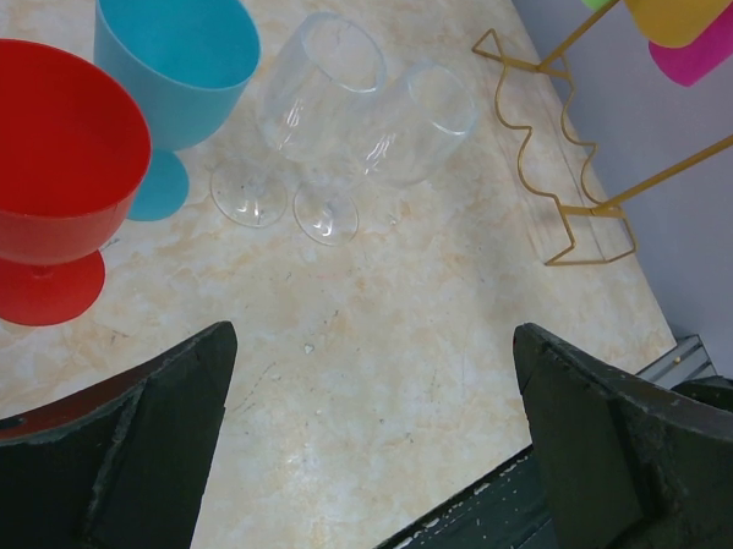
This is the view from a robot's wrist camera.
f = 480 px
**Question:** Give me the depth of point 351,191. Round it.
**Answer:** Roughly 19 in.

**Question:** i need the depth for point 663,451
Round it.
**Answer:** Roughly 3 in.

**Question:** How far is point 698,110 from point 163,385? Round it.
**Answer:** Roughly 33 in.

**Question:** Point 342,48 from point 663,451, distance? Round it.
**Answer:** Roughly 11 in.

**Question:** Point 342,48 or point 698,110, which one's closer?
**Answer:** Point 342,48.

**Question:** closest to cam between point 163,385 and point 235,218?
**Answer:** Point 163,385.

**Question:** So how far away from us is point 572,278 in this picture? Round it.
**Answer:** Roughly 25 in.

